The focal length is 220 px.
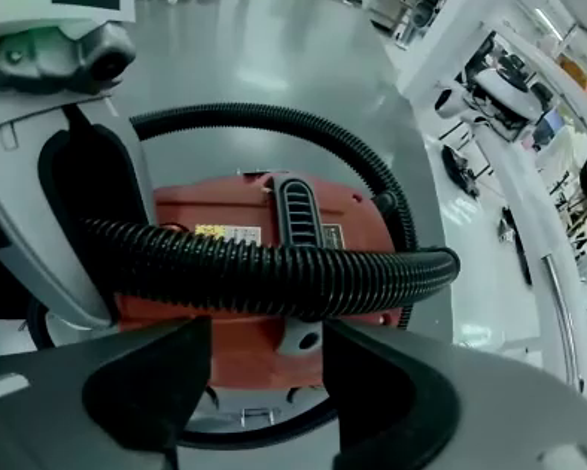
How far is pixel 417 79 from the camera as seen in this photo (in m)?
1.140

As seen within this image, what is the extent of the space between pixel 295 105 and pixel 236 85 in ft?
0.965

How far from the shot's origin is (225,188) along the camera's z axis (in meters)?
0.201

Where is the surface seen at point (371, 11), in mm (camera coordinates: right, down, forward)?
(1578, -3988, 2901)

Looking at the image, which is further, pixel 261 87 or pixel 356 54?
pixel 356 54

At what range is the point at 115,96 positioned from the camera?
2.132 ft

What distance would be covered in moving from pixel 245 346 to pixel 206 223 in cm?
10.5

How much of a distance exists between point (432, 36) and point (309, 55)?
0.788m

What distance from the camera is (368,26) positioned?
2109 millimetres

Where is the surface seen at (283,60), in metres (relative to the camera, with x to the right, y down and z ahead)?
(-0.034, -1.012, 1.088)

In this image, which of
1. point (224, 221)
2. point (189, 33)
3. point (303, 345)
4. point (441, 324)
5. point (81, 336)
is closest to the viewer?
point (303, 345)

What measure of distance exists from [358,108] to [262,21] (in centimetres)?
111.6

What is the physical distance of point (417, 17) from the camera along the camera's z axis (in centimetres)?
261.7

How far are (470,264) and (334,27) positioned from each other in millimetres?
2279

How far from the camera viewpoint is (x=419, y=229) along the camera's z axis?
90.7cm

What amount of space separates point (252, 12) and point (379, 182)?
208.8cm

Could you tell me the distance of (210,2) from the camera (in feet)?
4.083

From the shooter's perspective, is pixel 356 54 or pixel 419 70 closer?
pixel 419 70

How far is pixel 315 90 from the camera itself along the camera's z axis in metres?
1.043

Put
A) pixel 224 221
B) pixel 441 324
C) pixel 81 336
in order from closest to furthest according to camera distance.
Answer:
1. pixel 224 221
2. pixel 81 336
3. pixel 441 324

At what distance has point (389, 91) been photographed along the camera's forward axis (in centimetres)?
133.3

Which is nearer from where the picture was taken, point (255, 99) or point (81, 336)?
point (81, 336)

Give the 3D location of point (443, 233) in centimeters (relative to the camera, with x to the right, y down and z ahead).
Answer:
(68.2, 0.7, 95.1)
